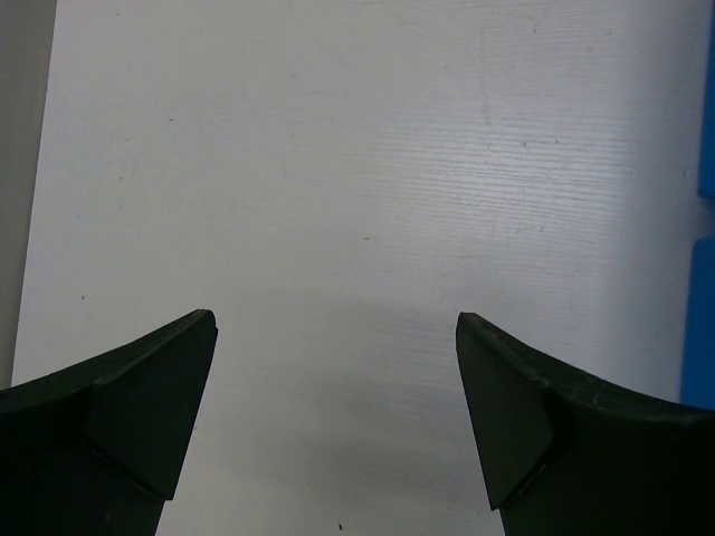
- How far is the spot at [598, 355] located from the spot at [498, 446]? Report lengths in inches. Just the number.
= 7.6
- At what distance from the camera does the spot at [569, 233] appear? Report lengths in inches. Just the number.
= 10.5
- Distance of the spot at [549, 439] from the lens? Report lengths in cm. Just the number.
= 7.8
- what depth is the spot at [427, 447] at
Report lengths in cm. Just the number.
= 28.6
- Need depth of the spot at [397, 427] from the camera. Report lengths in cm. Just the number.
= 29.2
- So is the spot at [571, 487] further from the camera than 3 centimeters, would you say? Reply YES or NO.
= YES
